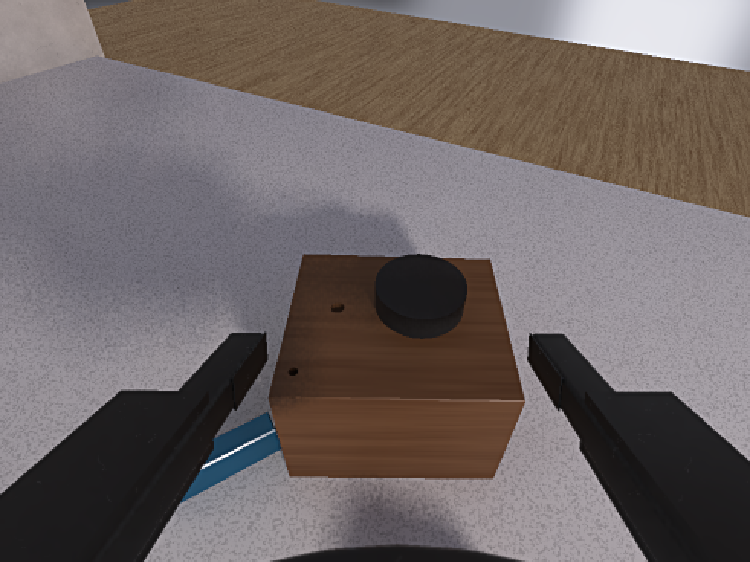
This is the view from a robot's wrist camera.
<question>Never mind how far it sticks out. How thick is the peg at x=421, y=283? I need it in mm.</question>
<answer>46</answer>
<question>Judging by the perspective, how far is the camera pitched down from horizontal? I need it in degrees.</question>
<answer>44</answer>
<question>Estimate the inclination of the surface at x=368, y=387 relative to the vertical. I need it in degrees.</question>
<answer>90</answer>
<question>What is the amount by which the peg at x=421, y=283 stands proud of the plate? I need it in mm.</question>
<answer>14</answer>
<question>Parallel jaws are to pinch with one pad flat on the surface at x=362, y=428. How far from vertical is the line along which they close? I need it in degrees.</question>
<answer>90</answer>
